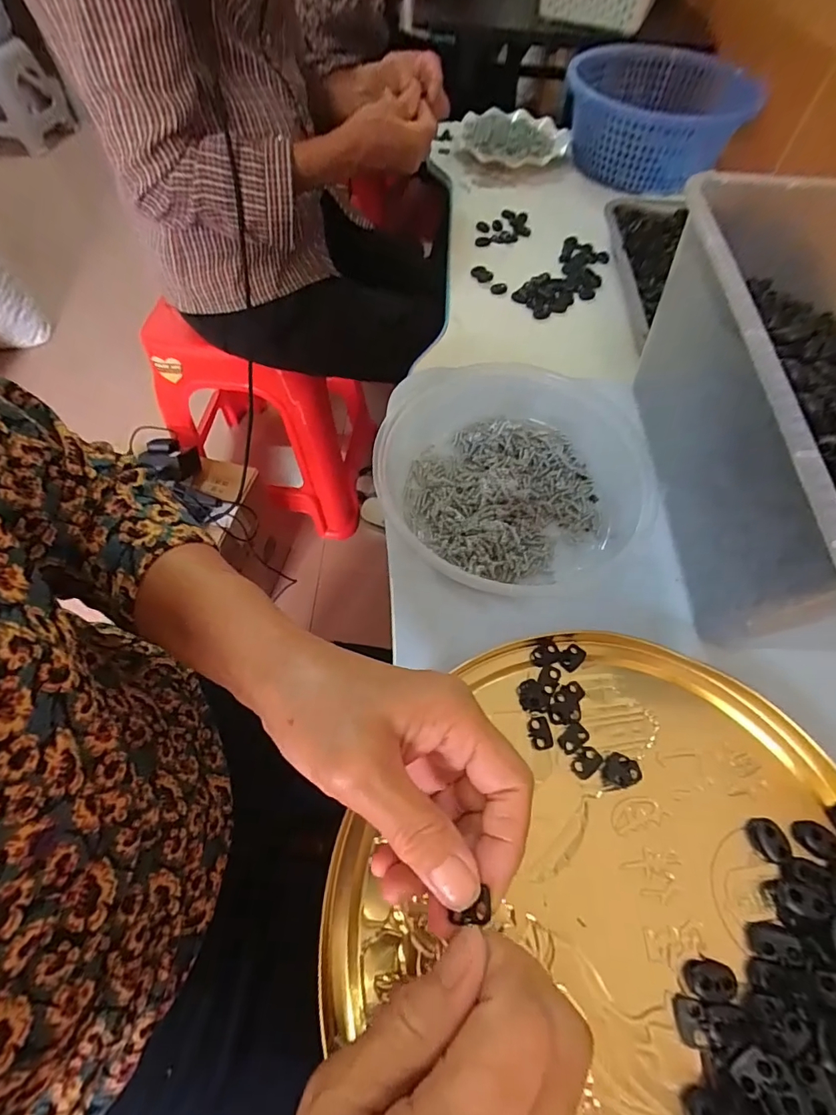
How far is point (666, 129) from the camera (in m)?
0.679
